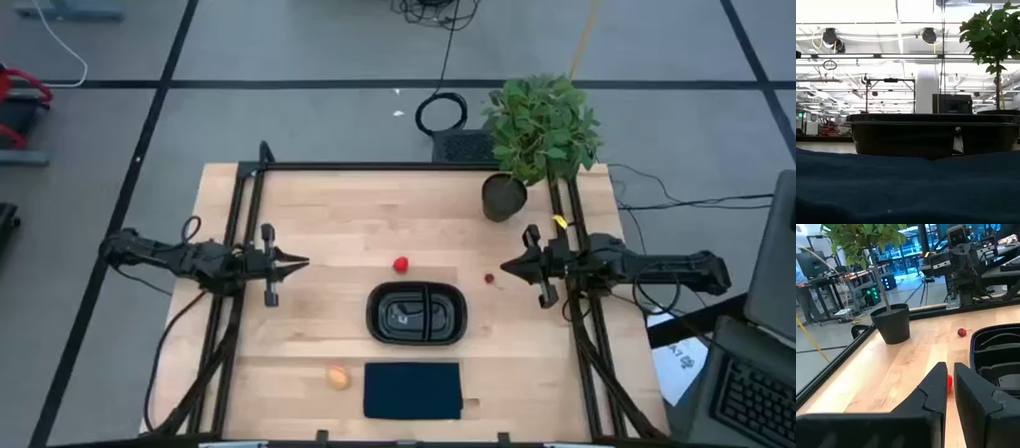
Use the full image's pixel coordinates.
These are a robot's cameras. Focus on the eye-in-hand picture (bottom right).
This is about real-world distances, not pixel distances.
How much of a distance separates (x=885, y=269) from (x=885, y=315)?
207.40 inches

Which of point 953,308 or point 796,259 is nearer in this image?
point 953,308

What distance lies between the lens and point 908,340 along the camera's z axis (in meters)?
0.62

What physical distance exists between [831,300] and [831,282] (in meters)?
0.44

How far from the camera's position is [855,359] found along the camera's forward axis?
597mm

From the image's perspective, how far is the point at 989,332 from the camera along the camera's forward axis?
0.44 metres

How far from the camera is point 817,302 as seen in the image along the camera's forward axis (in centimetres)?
532.8

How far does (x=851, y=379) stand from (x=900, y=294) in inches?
180.04

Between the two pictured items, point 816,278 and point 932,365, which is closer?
point 932,365

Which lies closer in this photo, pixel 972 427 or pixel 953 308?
pixel 972 427

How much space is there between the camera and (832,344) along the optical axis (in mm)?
3411

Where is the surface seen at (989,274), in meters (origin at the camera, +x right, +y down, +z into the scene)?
(0.403, -0.308, 0.958)

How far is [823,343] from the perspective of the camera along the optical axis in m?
3.58

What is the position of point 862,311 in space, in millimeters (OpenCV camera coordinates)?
(-1069, -576, 5038)

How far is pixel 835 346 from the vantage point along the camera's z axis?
3318 mm

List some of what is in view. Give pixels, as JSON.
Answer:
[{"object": "red ball", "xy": [949, 383]}]

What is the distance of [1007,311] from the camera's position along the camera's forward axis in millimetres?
635

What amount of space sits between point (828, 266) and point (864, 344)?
14.936 feet
